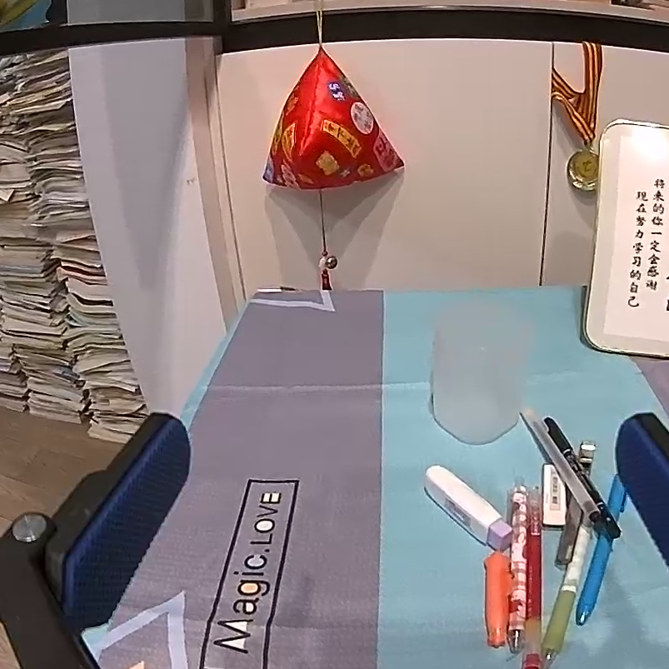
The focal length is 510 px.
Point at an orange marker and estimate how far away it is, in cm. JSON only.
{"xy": [496, 564], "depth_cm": 27.5}
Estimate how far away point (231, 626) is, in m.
0.235
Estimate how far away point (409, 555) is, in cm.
29.5
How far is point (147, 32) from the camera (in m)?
0.506
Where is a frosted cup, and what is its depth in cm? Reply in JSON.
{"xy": [478, 376], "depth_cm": 37.0}
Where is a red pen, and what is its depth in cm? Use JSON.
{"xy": [533, 519], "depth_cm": 30.9}
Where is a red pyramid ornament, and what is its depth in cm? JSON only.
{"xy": [330, 139], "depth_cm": 63.0}
